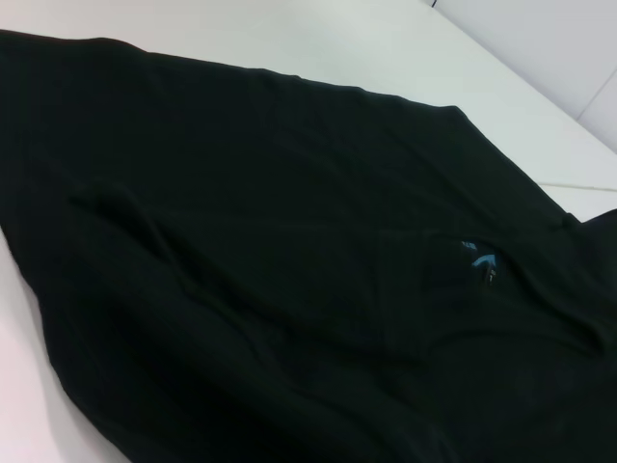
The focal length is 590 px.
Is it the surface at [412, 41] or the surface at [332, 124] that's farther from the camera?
Probably the surface at [412, 41].
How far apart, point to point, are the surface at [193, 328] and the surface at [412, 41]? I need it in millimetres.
Estimated: 706 mm.
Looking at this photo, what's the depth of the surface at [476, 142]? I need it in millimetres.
Approximately 619 mm.
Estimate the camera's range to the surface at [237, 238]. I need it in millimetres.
About 315 mm.
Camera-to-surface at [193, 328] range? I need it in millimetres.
Roughly 252 mm.
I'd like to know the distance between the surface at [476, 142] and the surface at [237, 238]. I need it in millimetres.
Best guess: 387 mm.
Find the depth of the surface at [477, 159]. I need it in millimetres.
Close to 584 mm.
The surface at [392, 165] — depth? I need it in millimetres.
Somewhere near 489 mm.
